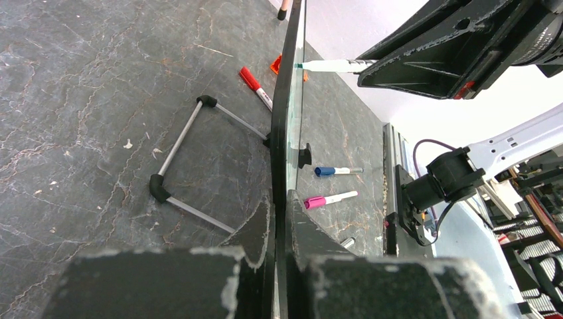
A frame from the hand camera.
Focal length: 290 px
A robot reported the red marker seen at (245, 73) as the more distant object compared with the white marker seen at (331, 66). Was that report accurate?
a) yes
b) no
a) yes
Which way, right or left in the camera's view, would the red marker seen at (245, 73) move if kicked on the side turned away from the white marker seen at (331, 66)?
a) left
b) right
b) right
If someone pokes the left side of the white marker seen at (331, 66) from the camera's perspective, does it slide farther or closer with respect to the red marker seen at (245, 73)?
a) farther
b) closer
a) farther
